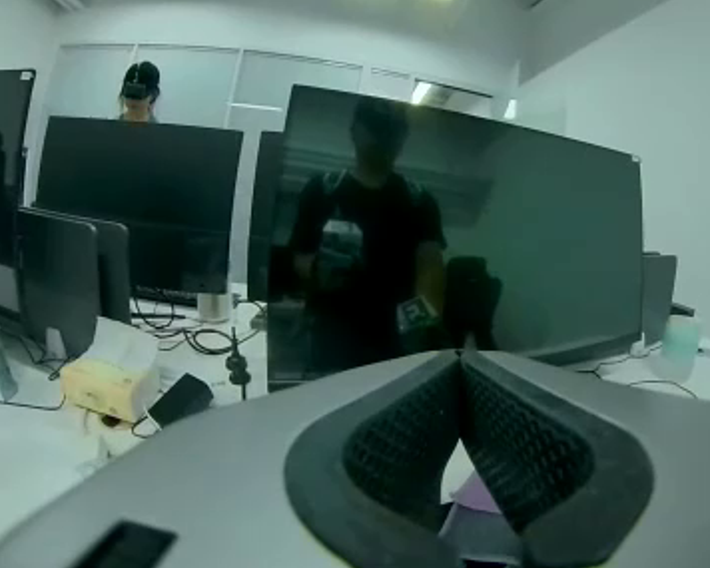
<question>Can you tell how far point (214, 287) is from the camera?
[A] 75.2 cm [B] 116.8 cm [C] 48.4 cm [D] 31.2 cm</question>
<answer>A</answer>
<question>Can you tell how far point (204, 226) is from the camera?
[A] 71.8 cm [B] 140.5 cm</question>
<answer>A</answer>
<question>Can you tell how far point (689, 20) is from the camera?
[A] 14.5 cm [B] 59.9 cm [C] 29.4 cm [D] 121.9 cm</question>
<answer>B</answer>
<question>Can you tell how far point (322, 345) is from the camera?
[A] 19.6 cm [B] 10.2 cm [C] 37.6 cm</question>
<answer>C</answer>
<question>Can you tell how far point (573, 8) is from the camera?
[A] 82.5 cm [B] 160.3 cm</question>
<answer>B</answer>
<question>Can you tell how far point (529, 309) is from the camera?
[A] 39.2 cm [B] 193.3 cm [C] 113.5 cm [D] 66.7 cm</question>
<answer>A</answer>
